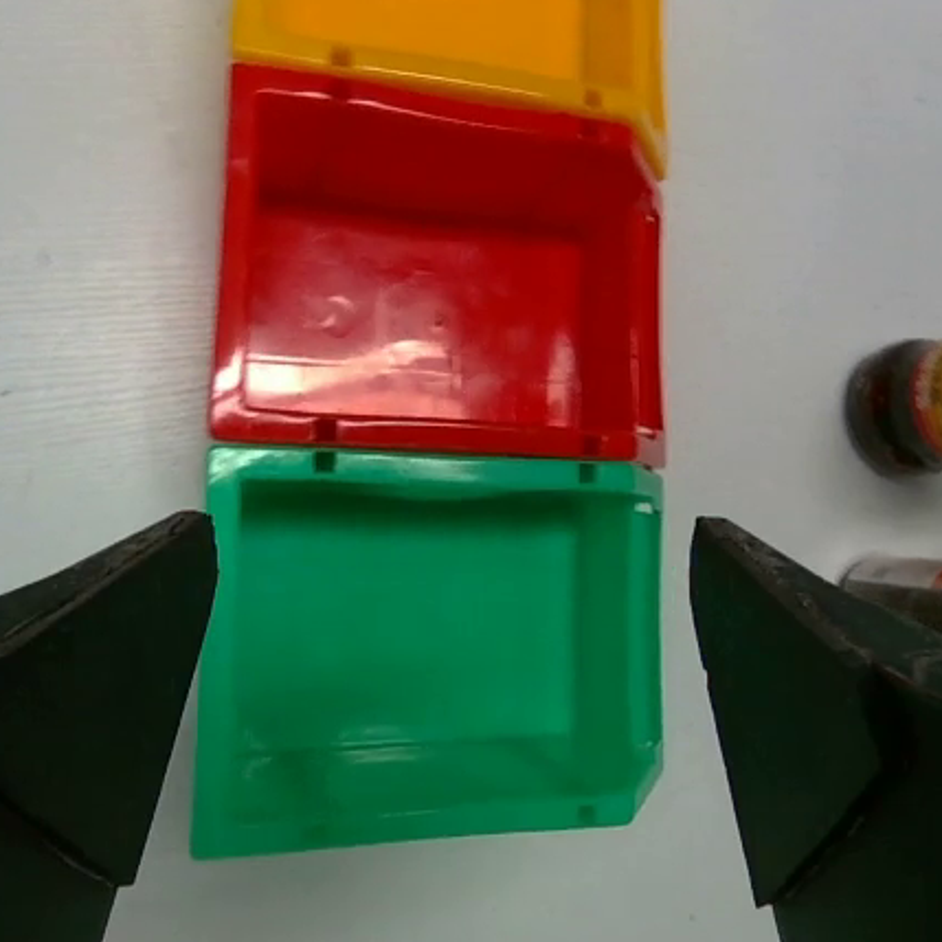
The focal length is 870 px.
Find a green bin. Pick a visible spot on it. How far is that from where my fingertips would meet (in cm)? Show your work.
Where the fingertips would meet: at (448, 531), depth ≈ 14.9 cm
Green bin: at (266, 780), depth ≈ 29.1 cm
Ahead = object depth − fingertip depth = 29.1 − 14.9 = 14.2 cm
Right of the fingertips ≈ -6.7 cm
Down from the fingertips ≈ 10.1 cm
Straight-line distance = √(ahead² + right² + down²) = √(14.2² + (-6.7)² + 10.1²) = 18.7 cm
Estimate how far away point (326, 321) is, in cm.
34.5
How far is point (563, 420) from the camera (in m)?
0.367
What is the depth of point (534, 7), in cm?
38.8
